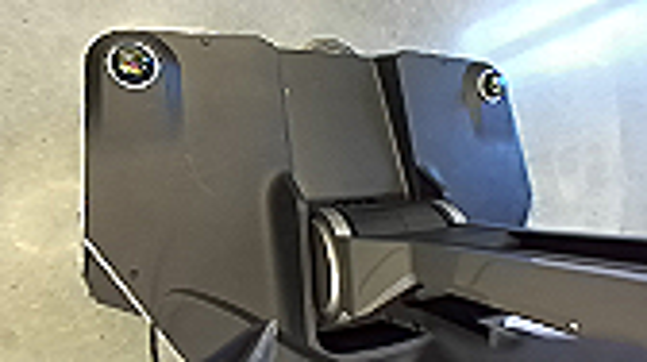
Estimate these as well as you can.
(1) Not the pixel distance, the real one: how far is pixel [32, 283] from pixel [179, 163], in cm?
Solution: 44.7 cm
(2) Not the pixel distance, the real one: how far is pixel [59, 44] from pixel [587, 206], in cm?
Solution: 149.8 cm
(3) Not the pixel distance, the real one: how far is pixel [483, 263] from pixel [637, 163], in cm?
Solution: 140.7 cm
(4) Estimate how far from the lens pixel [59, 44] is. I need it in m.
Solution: 0.636 m
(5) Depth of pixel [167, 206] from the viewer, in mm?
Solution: 393 mm
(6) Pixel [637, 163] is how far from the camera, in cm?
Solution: 121.5 cm
